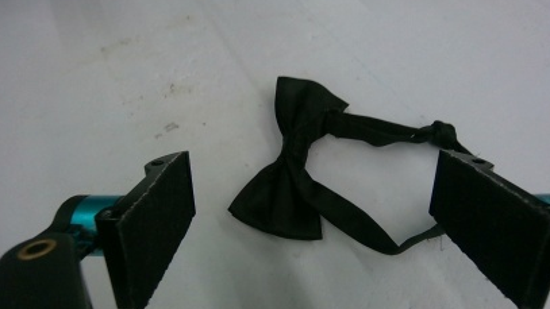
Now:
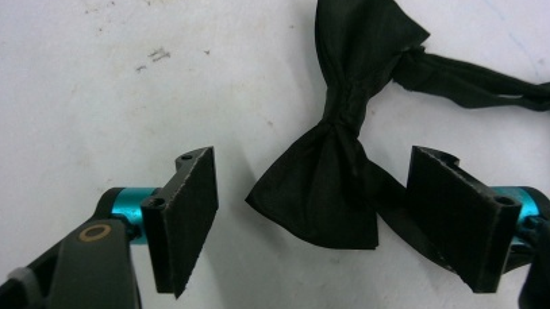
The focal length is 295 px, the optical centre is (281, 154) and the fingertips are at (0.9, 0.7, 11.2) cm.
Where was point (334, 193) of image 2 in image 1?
[288, 201]
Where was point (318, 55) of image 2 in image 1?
[276, 120]
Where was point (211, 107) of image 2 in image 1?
[206, 157]
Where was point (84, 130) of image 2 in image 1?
[115, 177]
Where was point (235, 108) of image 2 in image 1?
[222, 157]
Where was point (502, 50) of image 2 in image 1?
[397, 111]
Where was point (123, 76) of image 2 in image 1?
[146, 141]
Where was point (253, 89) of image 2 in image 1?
[235, 145]
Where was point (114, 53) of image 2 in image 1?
[140, 127]
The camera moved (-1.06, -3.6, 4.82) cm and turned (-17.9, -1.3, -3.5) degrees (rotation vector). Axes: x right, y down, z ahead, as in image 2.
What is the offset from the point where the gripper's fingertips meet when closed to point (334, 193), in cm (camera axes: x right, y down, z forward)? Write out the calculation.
In image 1: (288, 201)
Lens distortion: small
Corrected for the turn = (288, 201) rotated by (17.9, 1.3, 3.5) degrees = (295, 109)
Shift in y = 109 − 193 = -84 px
Pixels from centre = 109 − 154 = -45 px
Depth = (focal length × move down − pixels from centre × move ahead) ÷ shift = (295 × (-3.6) − (-45) × 4.82) ÷ (-84) = (-1062 − (-216.9)) ÷ (-84) = -845.1 ÷ (-84) = 10.1 cm
Right of the camera = (x − centre x) × depth ÷ focal length = (334 − 281) × 10.1 ÷ 295 = 1.8 cm
Down from the camera = (y − centre y) × depth ÷ focal length = (193 − 154) × 10.1 ÷ 295 = 1.3 cm
Offset = (right, down, depth) − fingertips = (1.8, 1.3, 10.1) − (0.9, 0.7, 11.2) = (0.9, 0.6, -1.1) cm
Is that point where the fingertips would close? yes
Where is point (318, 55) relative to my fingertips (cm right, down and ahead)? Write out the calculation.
In image 1: (276, 120)
Lens distortion: small
Corrected for the turn = (276, 120) rotated by (17.9, 1.3, 3.5) degrees = (288, 20)
Shift in y = 20 − 55 = -35 px
Pixels from centre = 20 − 154 = -134 px
Depth = (focal length × move down − pixels from centre × move ahead) ÷ shift = (295 × (-3.6) − (-134) × 4.82) ÷ (-35) = (-1062 − (-645.88)) ÷ (-35) = -416.12 ÷ (-35) = 11.9 cm
Right of the camera = (x − centre x) × depth ÷ focal length = (318 − 281) × 11.9 ÷ 295 = 1.5 cm
Down from the camera = (y − centre y) × depth ÷ focal length = (55 − 154) × 11.9 ÷ 295 = -4.0 cm
Offset = (right, down, depth) − fingertips = (1.5, -4.0, 11.9) − (0.9, 0.7, 11.2) = (0.6, -4.7, 0.7) cm
Is that point where the fingertips would close? no
